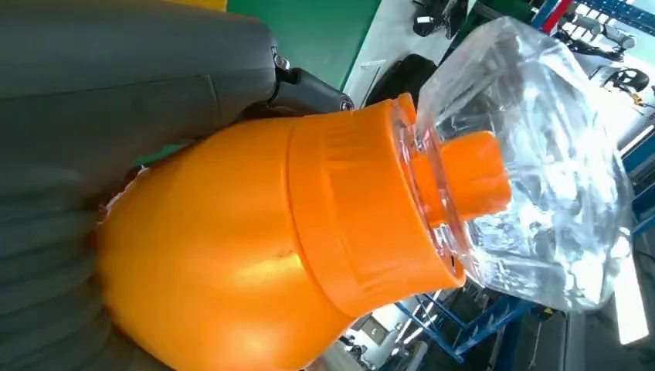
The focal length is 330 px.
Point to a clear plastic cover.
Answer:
(532, 163)

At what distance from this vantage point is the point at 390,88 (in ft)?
2.766

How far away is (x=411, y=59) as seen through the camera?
2.795 ft
